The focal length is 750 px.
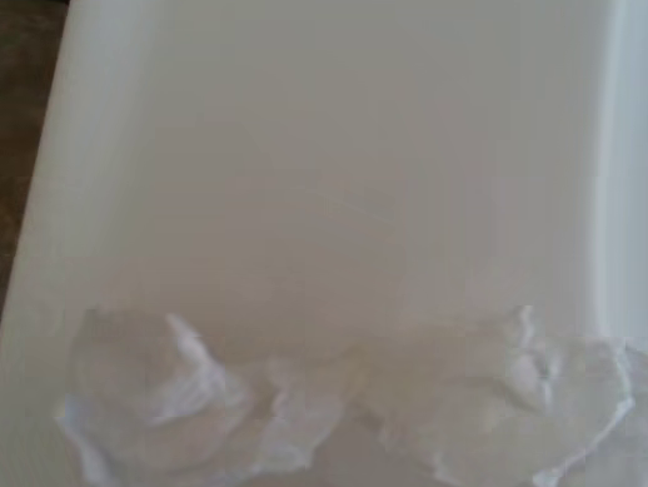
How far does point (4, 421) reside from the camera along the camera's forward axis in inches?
6.01

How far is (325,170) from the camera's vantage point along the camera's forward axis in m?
0.17

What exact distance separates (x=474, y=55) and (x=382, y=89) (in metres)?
0.02

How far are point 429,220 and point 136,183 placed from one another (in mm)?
64

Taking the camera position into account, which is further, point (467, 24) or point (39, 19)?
point (39, 19)

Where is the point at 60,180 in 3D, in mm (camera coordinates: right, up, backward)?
(-55, 13, -155)

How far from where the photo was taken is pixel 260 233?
163 mm

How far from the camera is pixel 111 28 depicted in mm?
157

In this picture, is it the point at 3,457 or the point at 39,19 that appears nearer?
the point at 3,457

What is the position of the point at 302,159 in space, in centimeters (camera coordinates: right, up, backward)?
(-0.5, 1.8, -16.4)

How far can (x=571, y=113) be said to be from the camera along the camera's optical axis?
0.17 m

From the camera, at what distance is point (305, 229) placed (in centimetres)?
16.4

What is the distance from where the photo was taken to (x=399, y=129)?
16.7 cm

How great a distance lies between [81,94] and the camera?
6.14 inches

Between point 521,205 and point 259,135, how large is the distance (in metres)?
0.06

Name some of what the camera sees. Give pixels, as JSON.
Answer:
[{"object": "tissue", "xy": [318, 417]}]

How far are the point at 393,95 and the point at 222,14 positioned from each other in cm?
4.1
